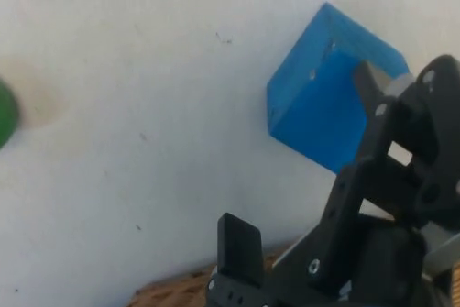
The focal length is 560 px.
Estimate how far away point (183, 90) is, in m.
0.29
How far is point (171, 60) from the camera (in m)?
0.28
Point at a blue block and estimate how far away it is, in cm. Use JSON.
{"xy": [316, 112], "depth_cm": 23.9}
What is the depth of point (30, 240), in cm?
37.1
